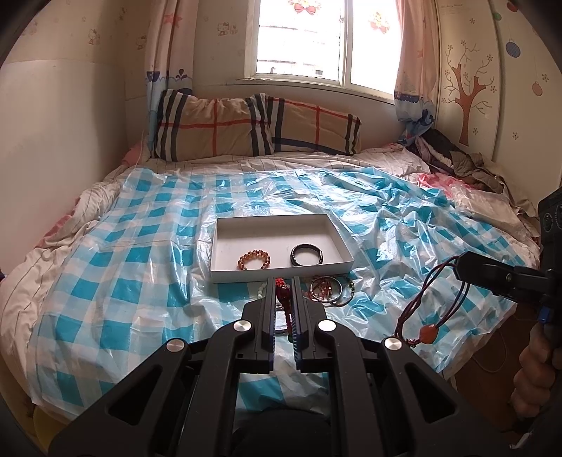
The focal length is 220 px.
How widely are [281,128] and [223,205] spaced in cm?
66.7

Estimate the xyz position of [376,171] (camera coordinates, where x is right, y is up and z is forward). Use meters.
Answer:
(0.447, 0.263, 0.904)

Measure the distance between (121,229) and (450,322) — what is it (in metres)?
0.84

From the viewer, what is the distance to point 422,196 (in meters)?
0.69

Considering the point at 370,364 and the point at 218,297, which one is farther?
the point at 218,297

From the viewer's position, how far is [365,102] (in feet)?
3.97

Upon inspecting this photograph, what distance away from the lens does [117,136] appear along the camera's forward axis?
3.017 ft

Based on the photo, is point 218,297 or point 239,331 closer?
point 239,331

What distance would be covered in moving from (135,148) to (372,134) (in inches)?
58.44

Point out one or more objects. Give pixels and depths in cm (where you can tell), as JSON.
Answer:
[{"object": "orange pendant", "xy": [430, 332]}, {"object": "white box", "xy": [246, 276], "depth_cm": 40.1}, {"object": "checked plastic sheet", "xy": [141, 246], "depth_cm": 44.2}, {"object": "red beaded stretch", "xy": [283, 292], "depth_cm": 11.6}, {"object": "amber bead bracelet", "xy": [255, 260]}, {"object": "black bangle", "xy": [306, 255]}]

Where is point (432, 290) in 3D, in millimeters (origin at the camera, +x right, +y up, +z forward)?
(317, -127, 356)

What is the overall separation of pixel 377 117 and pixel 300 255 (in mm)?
1318

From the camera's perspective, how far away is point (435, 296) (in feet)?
1.13

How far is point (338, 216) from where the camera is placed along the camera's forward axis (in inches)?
24.03

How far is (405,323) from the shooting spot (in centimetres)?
30.4

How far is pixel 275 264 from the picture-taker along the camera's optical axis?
45.8 cm

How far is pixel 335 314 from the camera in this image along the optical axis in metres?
0.34

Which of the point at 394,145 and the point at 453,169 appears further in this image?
the point at 394,145
